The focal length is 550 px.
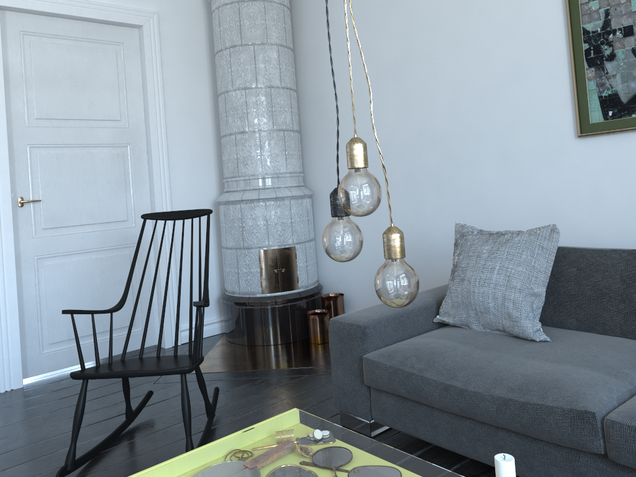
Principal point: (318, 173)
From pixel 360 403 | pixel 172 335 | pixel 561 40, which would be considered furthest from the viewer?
pixel 172 335

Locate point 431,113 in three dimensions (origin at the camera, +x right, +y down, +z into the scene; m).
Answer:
(0.71, -0.37, 3.39)

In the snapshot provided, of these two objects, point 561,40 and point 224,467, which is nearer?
point 561,40

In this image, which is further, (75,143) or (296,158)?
(296,158)

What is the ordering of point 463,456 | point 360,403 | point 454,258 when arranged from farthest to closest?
point 454,258, point 360,403, point 463,456

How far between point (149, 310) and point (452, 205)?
5.95ft

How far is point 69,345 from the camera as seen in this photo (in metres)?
3.59

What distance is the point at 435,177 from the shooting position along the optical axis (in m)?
3.39

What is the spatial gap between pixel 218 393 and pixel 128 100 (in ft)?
7.24

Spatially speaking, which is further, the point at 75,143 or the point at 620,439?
the point at 75,143

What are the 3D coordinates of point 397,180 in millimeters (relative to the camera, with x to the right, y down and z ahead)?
(528, 47, 3621)

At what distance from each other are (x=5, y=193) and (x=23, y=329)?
860 millimetres

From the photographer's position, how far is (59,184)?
3.62 metres

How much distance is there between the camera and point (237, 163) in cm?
396

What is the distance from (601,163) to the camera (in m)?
2.64

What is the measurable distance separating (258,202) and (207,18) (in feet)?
5.28

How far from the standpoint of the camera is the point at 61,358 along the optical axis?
140 inches

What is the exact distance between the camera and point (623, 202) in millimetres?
2576

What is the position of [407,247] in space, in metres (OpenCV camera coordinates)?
(0.58, 0.49, 3.58)

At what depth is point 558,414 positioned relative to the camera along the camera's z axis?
1.64m

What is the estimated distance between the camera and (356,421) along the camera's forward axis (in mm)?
2357

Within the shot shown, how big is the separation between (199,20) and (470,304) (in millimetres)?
3090

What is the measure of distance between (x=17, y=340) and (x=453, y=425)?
8.82 ft
